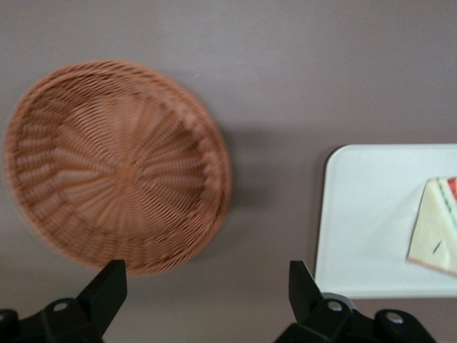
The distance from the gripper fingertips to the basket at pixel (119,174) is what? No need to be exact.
It measures 289 millimetres.
